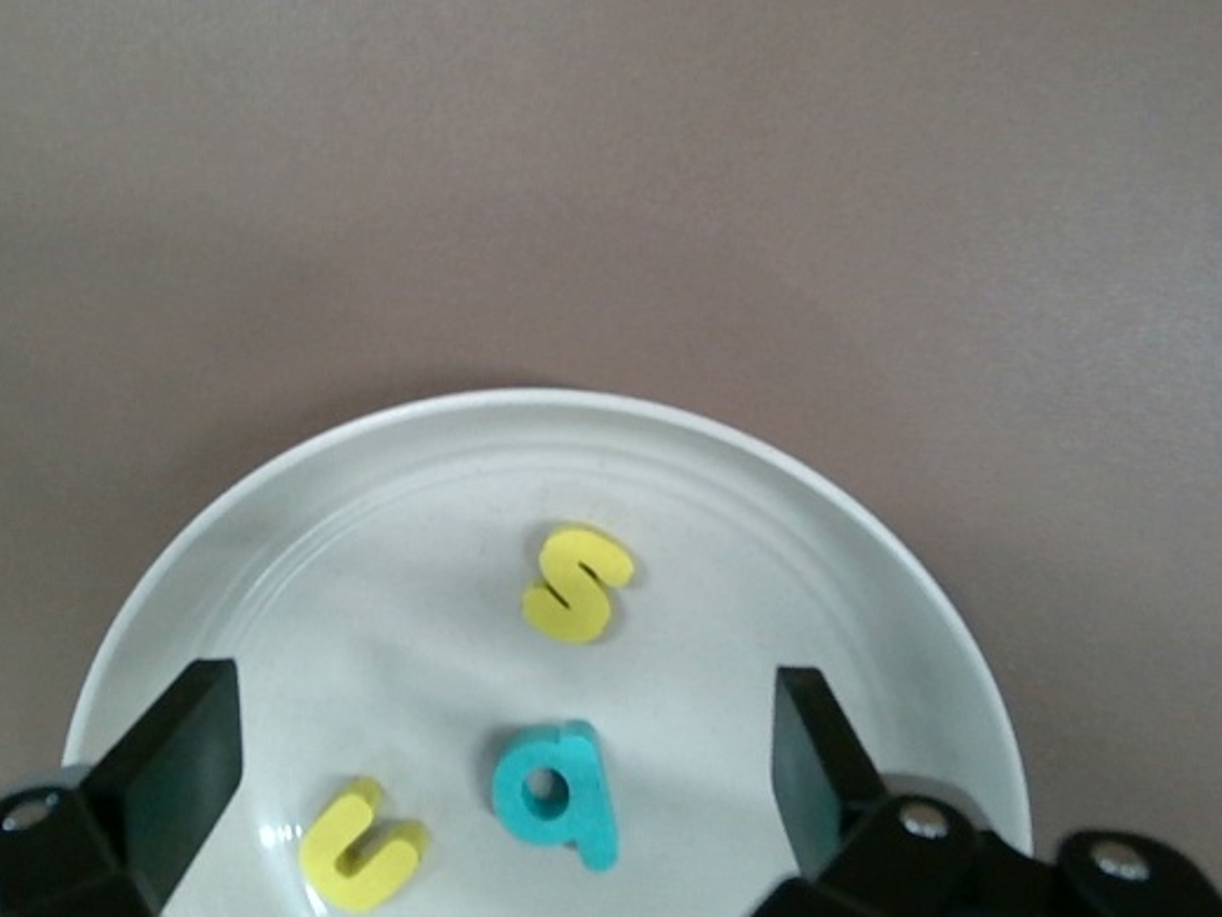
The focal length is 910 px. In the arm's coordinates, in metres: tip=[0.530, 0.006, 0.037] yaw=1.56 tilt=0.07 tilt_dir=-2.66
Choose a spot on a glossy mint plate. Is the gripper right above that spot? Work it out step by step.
Glossy mint plate: pixel (363, 570)
Spot straight below the gripper: (528, 625)
Gap right in the picture ≈ -0.036 m
Gap up in the picture ≈ 0.012 m
Picture right, in the arm's axes = (cos(yaw), sin(yaw)) = (cos(1.56), sin(1.56)) = (0.011, 1.000)
Picture up, in the arm's axes = (-sin(yaw), cos(yaw)) = (-1.000, 0.011)
Move = gap right × picture right + gap up × picture up = -0.036 × (0.011, 1.000) + 0.012 × (-1.000, 0.011) = (-0.012, -0.036) m
Goal = tip + move = (0.530, 0.006) + (-0.012, -0.036) = (0.518, -0.030) m
Length of the move = √((-0.012)² + (-0.036)²) = 0.038 m
Lined up (within 0.02 m)? 0.038 ≥ 0.02, so no
